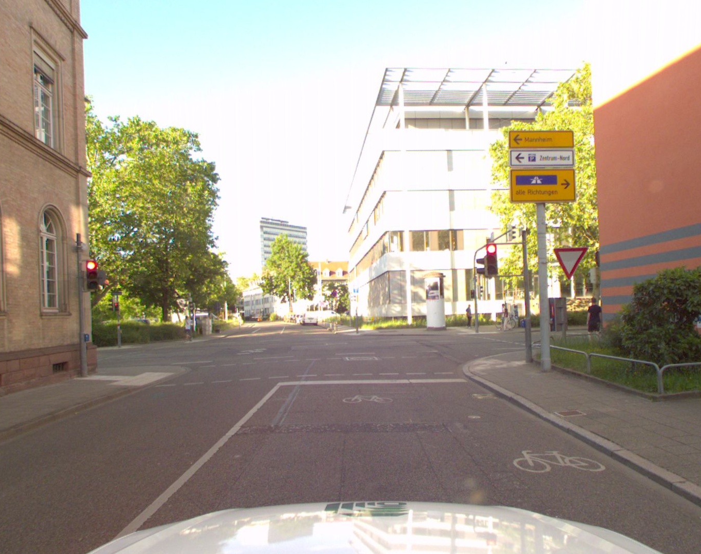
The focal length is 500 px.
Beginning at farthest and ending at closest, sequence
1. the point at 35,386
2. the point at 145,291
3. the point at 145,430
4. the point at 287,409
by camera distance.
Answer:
the point at 145,291 → the point at 35,386 → the point at 287,409 → the point at 145,430

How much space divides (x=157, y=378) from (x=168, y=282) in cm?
3156

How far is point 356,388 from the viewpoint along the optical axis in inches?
396

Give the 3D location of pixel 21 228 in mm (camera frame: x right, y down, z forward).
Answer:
(-7657, -1099, 11942)

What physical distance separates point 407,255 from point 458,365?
29.8 m

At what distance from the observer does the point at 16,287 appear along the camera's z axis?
1154cm

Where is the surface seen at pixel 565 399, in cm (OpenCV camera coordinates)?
(356, 199, 809)

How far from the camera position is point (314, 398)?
9037mm

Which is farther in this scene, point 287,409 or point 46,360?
point 46,360

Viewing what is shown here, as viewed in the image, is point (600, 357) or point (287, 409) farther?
point (600, 357)

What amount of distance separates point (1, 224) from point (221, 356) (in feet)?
33.1

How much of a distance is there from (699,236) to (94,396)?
14.9 metres

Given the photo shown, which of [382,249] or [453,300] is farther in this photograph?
[382,249]

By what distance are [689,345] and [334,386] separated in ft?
21.4

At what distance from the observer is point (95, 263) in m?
14.2

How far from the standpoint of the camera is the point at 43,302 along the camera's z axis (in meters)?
13.0

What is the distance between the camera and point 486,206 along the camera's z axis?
4042 cm

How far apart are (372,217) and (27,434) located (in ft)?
171

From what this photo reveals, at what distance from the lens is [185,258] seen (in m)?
46.9

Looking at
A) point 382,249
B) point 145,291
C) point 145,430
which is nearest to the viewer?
point 145,430

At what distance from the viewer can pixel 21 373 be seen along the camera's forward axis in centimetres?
1131

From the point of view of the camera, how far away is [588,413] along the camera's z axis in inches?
273

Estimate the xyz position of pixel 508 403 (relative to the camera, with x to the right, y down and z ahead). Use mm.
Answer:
(2744, 2161, 8477)
